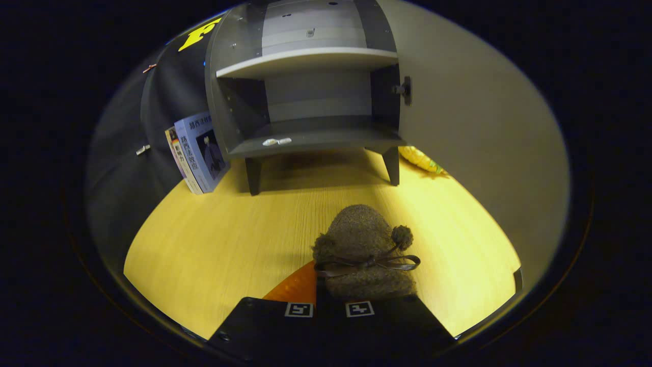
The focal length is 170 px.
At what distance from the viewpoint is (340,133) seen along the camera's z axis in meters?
0.309

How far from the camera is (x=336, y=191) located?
0.354 meters

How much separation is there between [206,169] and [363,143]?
0.397 meters

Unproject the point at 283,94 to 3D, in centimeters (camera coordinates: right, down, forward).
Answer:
(-15.0, -35.3, 44.0)

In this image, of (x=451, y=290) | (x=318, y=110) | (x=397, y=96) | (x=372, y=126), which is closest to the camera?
(x=451, y=290)

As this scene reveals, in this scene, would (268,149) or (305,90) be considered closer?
(268,149)

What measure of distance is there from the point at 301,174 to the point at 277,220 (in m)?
0.170

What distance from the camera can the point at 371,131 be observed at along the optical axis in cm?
31.8

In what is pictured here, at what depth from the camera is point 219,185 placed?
16.10 inches

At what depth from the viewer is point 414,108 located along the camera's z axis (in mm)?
213

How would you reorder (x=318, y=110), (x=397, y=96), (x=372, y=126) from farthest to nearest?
1. (x=318, y=110)
2. (x=372, y=126)
3. (x=397, y=96)

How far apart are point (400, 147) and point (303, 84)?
382 millimetres

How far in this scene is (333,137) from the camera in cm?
29.0

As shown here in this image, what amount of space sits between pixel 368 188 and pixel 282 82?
1.496ft

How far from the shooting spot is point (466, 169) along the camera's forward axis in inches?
5.41

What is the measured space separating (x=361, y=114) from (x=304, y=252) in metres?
0.505

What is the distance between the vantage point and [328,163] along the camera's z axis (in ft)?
1.514

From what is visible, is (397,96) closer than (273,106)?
Yes

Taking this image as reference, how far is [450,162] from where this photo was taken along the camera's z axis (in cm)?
16.4

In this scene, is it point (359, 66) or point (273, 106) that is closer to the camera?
point (359, 66)

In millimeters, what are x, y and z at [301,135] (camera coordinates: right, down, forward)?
(-57, -125, 314)

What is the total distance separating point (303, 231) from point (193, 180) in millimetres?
352

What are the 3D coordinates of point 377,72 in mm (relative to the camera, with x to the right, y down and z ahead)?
(132, -377, 341)
